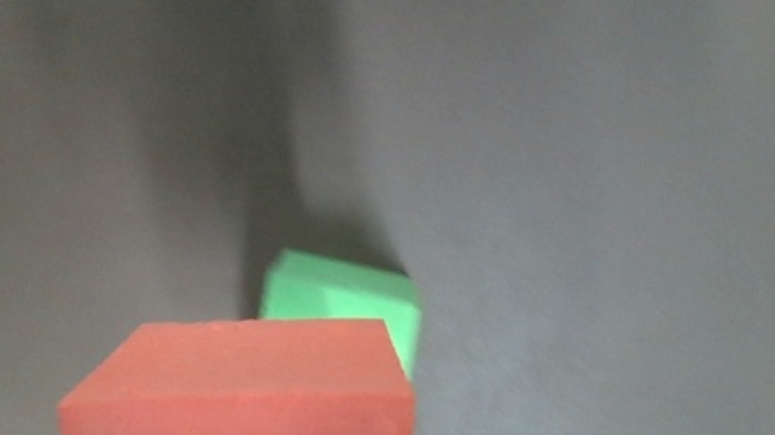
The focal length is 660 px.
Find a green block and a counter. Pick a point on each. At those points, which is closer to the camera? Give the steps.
Green block: pixel (343, 302), depth: about 25.3 cm
Counter: pixel (608, 125), depth: about 29.5 cm
Comparison: 25.3 < 29.5
Answer: green block
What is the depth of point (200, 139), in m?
0.309
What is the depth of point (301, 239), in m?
0.310
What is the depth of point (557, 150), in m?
0.298
